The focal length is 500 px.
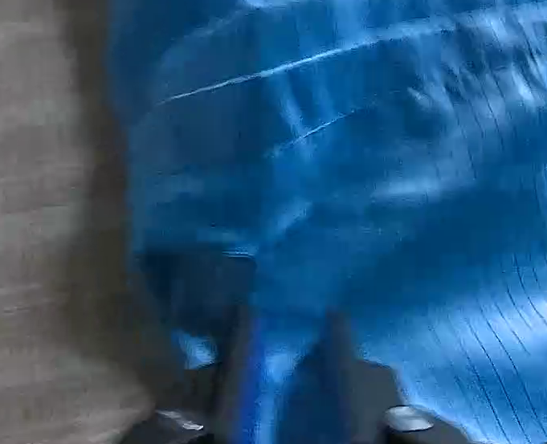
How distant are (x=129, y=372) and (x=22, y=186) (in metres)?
0.089

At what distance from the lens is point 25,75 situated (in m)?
0.208

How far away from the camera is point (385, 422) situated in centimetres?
7.8

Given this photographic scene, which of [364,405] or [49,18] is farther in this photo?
[49,18]

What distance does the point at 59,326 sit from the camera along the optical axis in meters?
0.175

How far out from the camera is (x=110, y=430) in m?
0.166

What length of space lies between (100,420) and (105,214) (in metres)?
0.081

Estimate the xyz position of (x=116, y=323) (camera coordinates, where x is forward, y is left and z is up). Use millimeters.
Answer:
(180, 60, -39)

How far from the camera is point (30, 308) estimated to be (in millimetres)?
175

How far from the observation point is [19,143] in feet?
0.645

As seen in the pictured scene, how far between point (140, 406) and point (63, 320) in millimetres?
44

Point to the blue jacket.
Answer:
(421, 99)

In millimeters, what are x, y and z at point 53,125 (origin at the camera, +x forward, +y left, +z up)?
(202, 98, 41)

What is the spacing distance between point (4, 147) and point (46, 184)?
29 mm

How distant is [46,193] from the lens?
7.54 inches

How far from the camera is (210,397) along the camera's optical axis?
86 mm

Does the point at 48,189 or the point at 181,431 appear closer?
the point at 181,431
